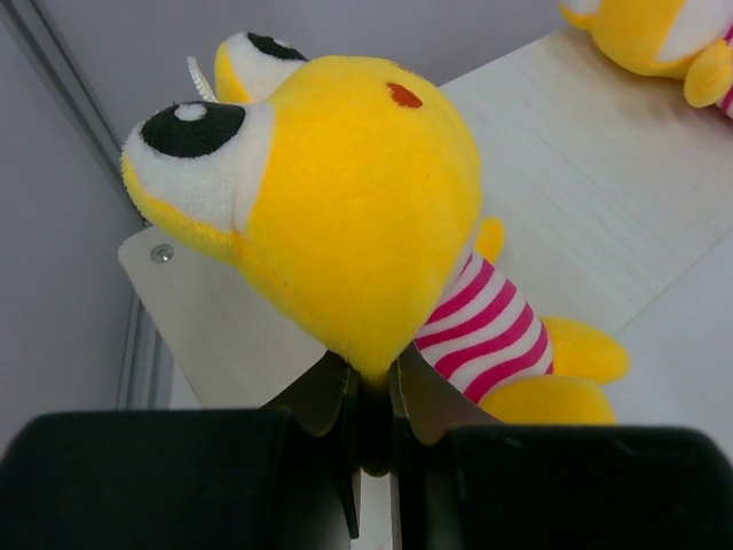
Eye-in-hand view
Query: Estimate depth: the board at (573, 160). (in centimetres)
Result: approximately 29.5 cm
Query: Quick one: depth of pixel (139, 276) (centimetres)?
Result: approximately 23.4 cm
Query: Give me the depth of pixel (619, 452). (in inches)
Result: approximately 1.3 in
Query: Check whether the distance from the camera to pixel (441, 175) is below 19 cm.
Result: yes
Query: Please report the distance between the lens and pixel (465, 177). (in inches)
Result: approximately 4.3 in
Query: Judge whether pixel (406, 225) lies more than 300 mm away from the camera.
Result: no
